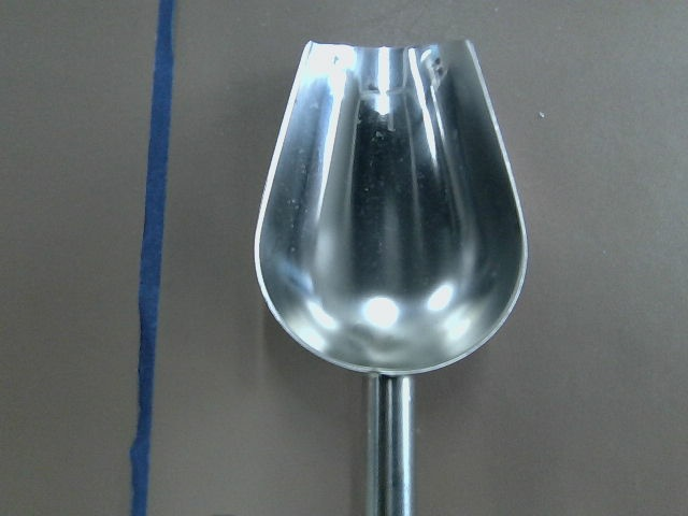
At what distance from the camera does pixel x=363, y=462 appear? 0.215 meters
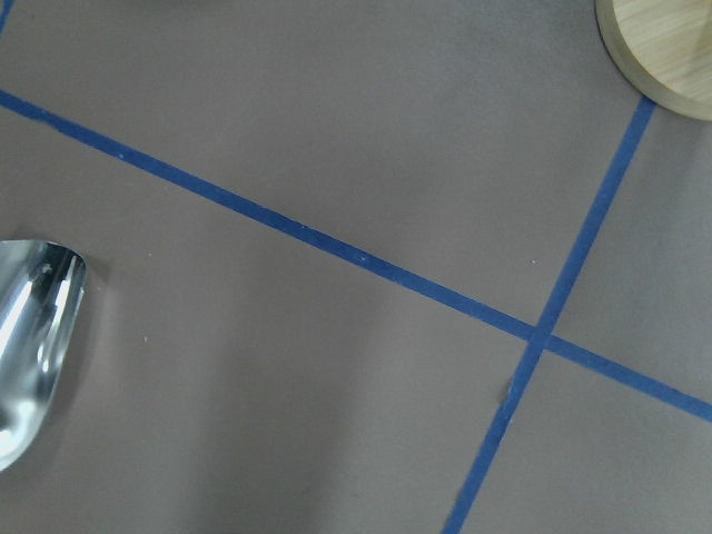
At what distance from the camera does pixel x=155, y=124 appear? 0.332 meters
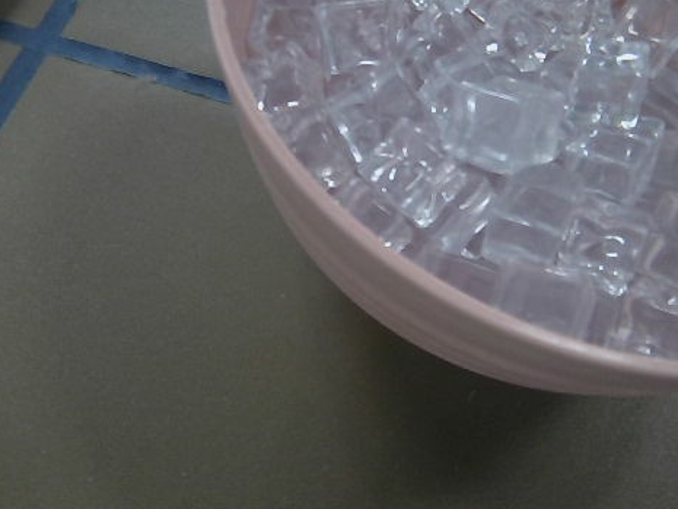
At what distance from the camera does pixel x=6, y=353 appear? 0.206 meters
